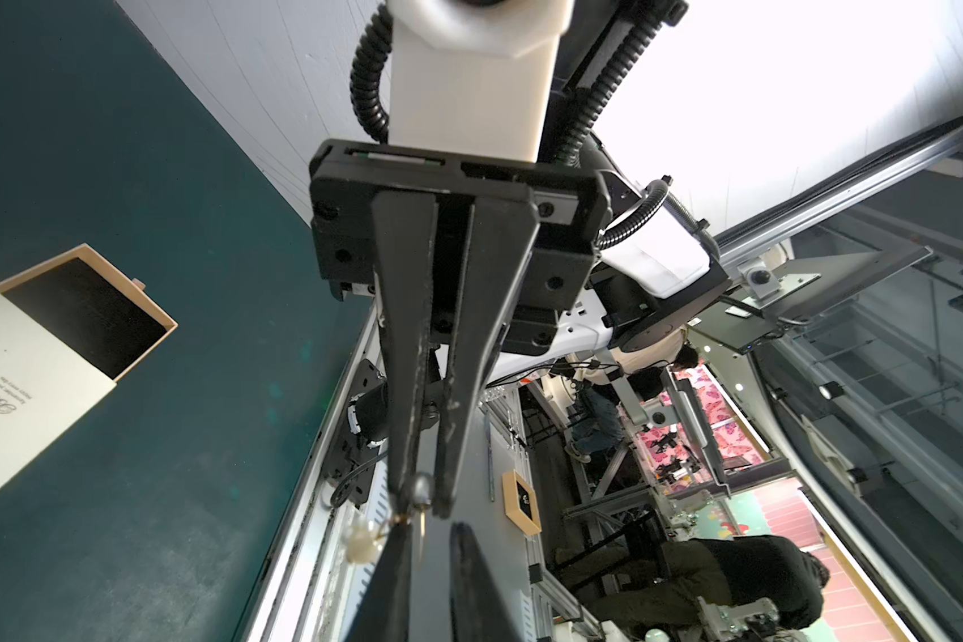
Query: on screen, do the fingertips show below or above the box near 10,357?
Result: Below.
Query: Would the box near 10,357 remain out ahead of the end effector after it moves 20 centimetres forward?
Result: No.
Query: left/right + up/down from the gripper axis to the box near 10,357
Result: Left 25 centimetres and down 3 centimetres.
